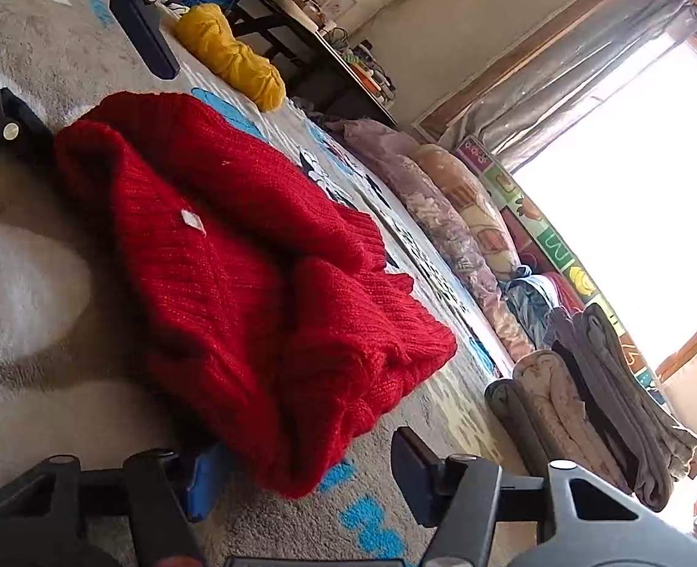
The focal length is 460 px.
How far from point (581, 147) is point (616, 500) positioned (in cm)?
202.5

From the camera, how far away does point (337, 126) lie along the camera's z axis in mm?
1683

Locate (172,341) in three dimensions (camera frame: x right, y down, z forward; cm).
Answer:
(-5.3, 1.7, 13.1)

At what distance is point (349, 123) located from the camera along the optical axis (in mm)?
1651

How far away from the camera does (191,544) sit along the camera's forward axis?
57 millimetres

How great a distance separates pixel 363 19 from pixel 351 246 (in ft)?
8.00

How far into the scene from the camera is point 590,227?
169.8cm

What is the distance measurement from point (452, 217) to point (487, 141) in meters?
0.58

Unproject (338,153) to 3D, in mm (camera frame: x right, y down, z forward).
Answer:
(-21, -305, 1051)

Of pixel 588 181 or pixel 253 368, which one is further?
pixel 588 181

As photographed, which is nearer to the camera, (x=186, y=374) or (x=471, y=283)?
(x=186, y=374)

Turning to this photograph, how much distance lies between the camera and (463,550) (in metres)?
0.06

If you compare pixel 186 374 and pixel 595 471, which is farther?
pixel 595 471

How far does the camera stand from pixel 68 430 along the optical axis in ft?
0.33

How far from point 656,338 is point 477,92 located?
131.7 cm

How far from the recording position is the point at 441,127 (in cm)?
201.8

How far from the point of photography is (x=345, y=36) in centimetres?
209.3
